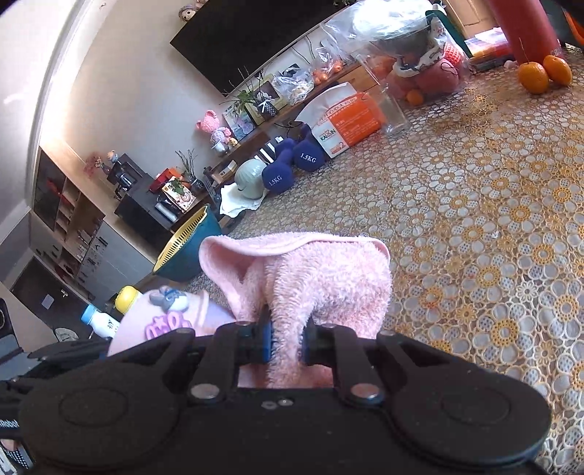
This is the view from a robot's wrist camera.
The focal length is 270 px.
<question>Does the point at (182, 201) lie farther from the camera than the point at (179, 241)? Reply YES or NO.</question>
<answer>YES.</answer>
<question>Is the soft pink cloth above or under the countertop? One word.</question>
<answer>Above</answer>
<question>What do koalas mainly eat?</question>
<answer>Eucalyptus leaves</answer>
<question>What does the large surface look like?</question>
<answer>It is a speckled brown, stone-like countertop.</answer>
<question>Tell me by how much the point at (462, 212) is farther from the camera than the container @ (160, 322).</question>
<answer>Approx. 87 mm.</answer>
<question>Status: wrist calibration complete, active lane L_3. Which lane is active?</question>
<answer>L_3</answer>
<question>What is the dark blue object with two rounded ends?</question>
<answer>A dumbbell</answer>
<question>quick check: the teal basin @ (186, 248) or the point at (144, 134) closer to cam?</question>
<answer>The teal basin @ (186, 248).</answer>
